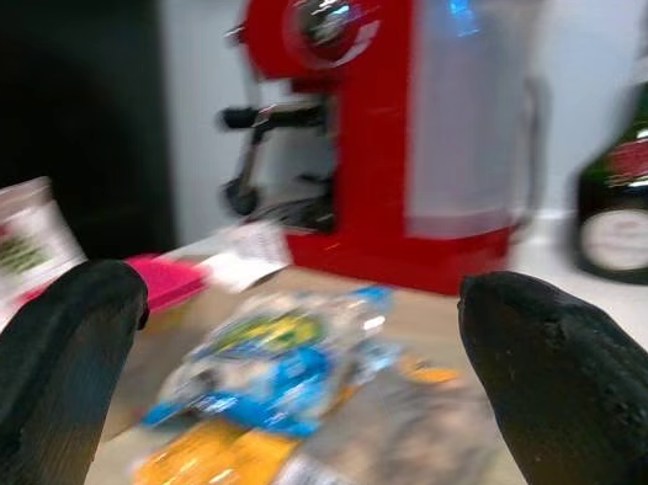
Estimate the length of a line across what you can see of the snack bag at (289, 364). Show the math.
Physical size ~ 11.1 cm
Edge pixels: (173, 373), (391, 358)
Apparent size = sqrt((391 - 173)**2 + (373 - 358)**2) = 219 px
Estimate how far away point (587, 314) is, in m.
0.072
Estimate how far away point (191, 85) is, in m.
0.780
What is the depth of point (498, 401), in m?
0.087
